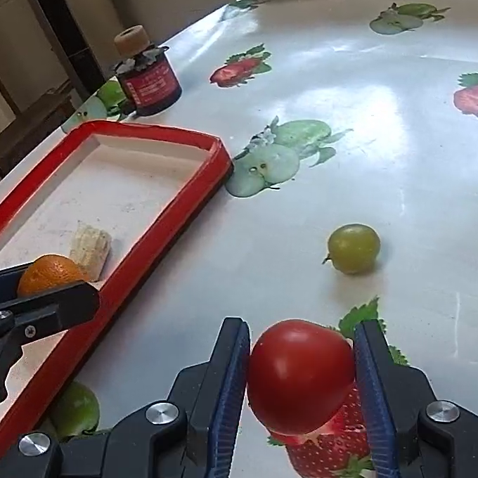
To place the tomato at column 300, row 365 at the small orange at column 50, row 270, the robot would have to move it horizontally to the left in the image.
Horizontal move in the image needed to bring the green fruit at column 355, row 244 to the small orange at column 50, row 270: left.
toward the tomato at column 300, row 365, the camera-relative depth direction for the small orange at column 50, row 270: closer
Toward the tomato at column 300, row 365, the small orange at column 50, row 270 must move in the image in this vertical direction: down.
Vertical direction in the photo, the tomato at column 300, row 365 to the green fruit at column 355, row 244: up.
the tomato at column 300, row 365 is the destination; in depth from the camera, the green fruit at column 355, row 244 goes closer
